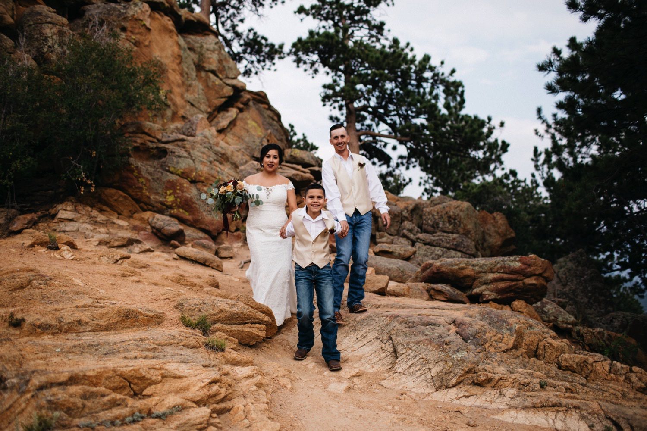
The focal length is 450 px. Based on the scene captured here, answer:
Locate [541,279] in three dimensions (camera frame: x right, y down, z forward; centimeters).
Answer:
(398, 117, 822)

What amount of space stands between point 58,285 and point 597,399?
236 inches

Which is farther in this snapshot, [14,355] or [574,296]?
[574,296]

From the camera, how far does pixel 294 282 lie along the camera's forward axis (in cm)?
682

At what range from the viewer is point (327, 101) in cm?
1944

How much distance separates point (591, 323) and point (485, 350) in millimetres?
7674

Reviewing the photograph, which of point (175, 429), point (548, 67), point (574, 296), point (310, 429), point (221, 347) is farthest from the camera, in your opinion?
point (574, 296)

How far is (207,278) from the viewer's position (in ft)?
23.9

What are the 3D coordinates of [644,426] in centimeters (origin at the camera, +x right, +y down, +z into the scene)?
(299, 197, 420)

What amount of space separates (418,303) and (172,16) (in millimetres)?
14695

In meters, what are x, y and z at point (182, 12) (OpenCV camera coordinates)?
(-5.45, -7.86, 17.44)

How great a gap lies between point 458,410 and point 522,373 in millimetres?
1057

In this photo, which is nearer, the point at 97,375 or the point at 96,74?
the point at 97,375

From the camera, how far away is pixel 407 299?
7.86 meters

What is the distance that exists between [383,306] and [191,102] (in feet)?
38.8

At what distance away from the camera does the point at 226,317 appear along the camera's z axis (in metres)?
5.34

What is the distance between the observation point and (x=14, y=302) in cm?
455

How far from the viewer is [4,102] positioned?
955cm

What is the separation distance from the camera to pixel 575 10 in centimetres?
867

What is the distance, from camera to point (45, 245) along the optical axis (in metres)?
7.54

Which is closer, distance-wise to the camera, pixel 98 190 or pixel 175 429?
pixel 175 429

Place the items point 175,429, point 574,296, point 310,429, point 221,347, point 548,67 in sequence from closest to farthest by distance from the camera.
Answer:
point 175,429, point 310,429, point 221,347, point 548,67, point 574,296

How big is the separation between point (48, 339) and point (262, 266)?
308cm
